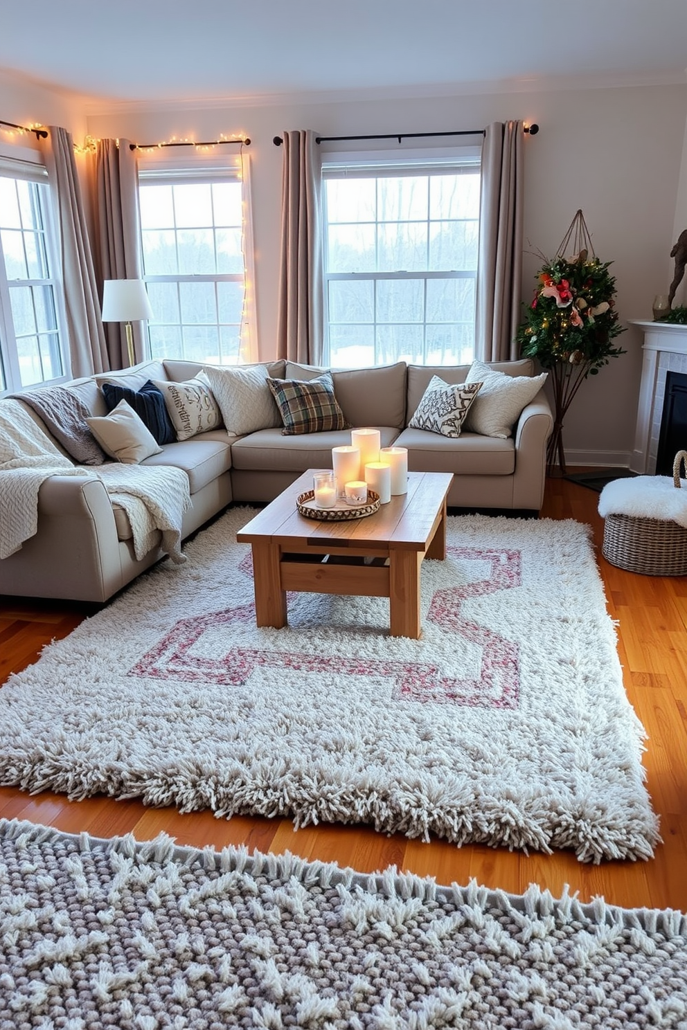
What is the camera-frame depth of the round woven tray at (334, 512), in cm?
291.0
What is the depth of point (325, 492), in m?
2.96
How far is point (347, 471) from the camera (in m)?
3.08
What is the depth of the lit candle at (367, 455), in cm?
322.5
